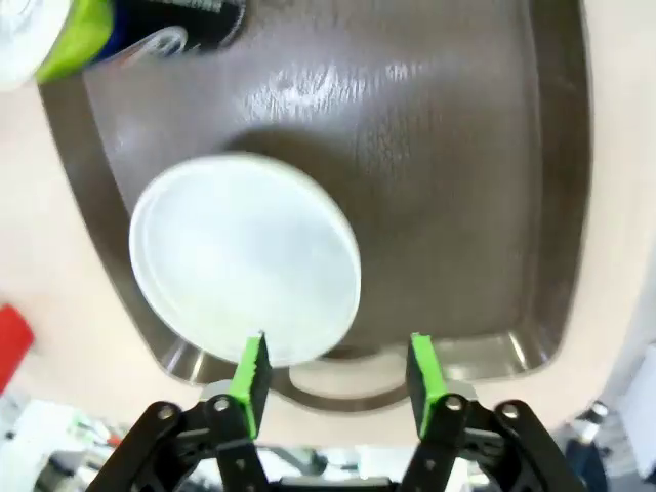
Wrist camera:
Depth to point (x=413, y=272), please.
21.4 centimeters
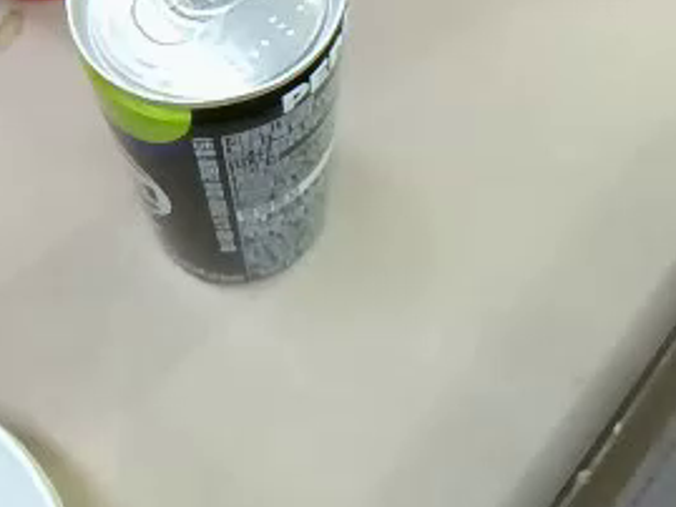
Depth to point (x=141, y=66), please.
15.7 centimeters
